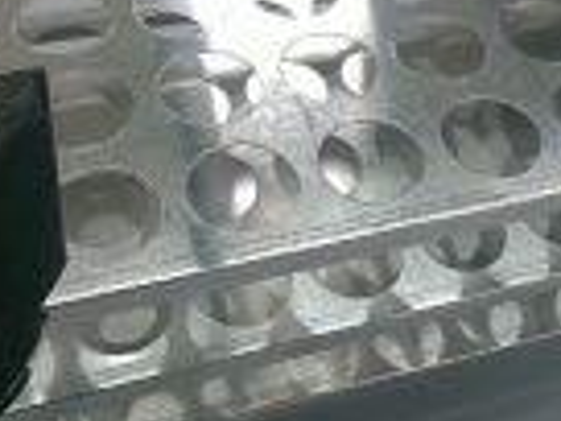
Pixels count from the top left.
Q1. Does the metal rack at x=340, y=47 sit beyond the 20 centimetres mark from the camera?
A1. Nope

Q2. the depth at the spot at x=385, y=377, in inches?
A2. About 7.8 inches from the camera.

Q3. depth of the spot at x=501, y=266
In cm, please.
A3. Estimated at 18.2 centimetres.

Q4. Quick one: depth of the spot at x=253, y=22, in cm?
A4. Somewhere near 17.6 centimetres.

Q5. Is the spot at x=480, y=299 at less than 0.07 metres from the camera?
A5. Nope

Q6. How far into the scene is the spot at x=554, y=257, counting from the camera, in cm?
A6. Its depth is about 18.4 centimetres.

